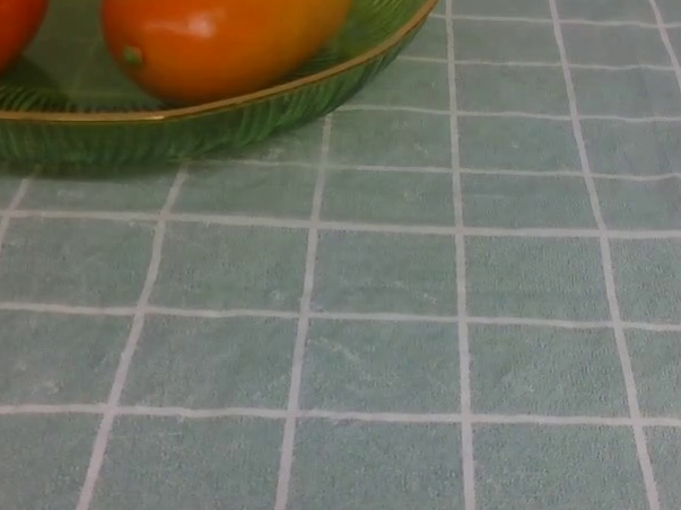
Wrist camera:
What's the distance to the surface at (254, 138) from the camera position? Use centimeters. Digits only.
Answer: 36.3
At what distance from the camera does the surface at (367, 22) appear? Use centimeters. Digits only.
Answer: 42.1
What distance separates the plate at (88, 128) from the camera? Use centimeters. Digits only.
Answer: 33.2
